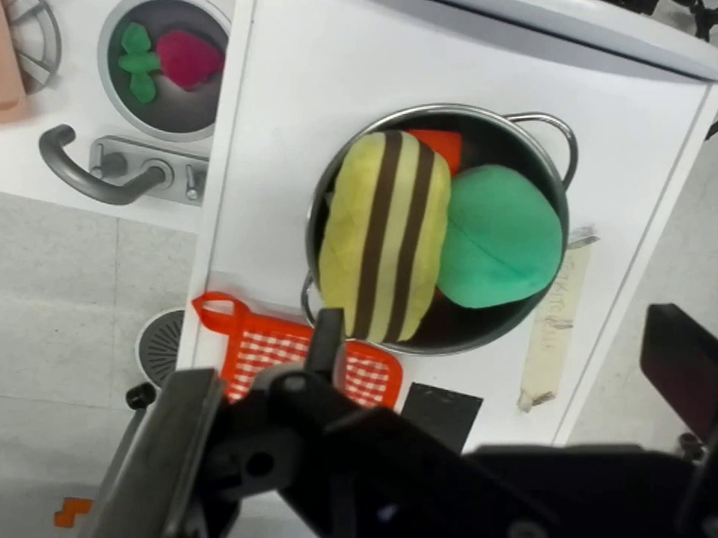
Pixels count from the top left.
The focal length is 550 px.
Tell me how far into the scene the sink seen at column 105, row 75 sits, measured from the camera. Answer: In camera coordinates, the sink seen at column 105, row 75 has a depth of 63.8 centimetres.
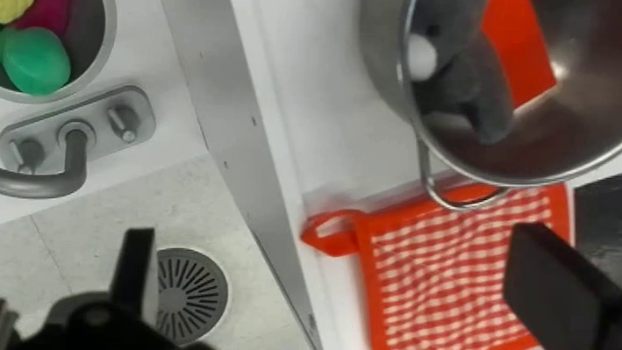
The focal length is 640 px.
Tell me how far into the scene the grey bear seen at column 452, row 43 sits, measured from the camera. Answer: In camera coordinates, the grey bear seen at column 452, row 43 has a depth of 24.4 centimetres.
